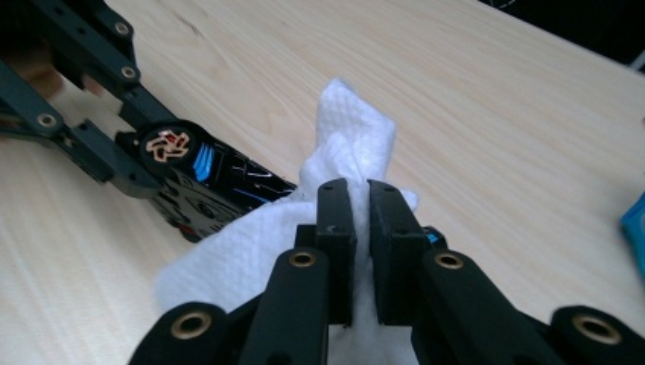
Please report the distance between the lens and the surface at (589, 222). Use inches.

Close to 8.3 in.

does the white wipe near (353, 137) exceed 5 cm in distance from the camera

Yes.

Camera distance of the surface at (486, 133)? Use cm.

Approximately 25.9 cm.

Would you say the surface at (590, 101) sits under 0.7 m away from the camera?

Yes.

